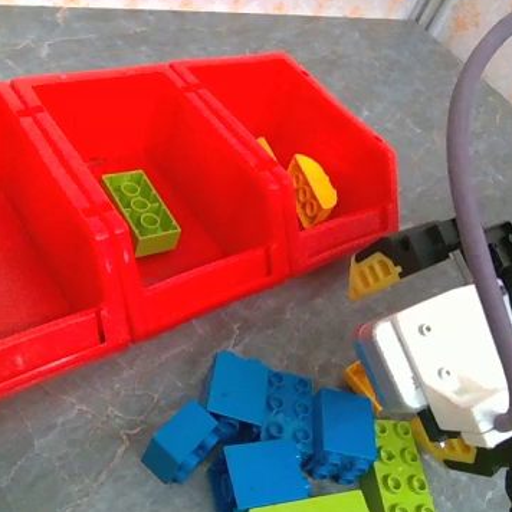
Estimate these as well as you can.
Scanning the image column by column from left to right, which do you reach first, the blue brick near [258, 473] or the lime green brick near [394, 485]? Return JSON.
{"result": "the blue brick"}
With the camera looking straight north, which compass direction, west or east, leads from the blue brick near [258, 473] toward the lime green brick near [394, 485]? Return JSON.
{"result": "east"}
